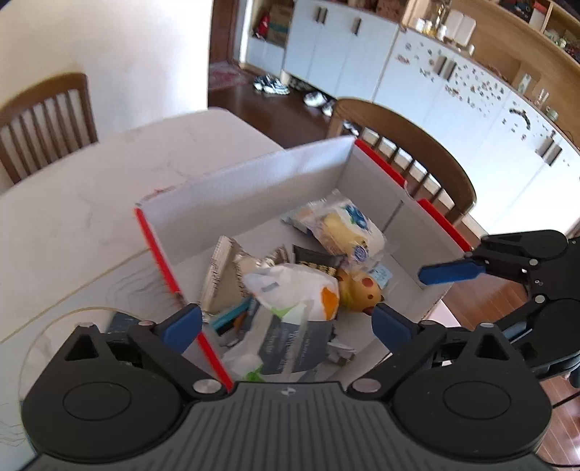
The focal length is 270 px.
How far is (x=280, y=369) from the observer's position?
18.7cm

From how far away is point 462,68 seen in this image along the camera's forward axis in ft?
3.717

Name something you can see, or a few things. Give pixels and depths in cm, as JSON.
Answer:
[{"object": "white tissue pack", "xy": [290, 286], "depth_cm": 20.5}, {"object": "silver packet", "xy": [250, 259], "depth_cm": 27.3}, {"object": "red-sided cardboard box", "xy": [254, 174], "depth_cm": 27.8}]

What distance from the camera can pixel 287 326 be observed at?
18.4cm

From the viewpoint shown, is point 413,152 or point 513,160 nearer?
point 413,152

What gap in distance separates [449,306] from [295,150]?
1372 millimetres

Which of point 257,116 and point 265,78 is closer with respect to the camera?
point 257,116

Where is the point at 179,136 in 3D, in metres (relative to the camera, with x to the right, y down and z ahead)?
(-0.199, -0.195, 0.449)

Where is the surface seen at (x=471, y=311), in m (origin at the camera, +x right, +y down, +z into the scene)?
(1.047, 0.396, 1.250)

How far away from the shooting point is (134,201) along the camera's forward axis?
34.6 centimetres

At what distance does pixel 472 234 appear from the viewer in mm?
1605

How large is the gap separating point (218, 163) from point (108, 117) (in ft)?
2.903

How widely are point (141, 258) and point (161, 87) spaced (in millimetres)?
1035

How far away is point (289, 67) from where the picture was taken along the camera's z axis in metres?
2.161

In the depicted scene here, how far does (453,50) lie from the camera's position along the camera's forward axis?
1.108 metres

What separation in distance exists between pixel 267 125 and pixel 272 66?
0.972 m

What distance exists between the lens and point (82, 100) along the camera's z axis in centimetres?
68.0
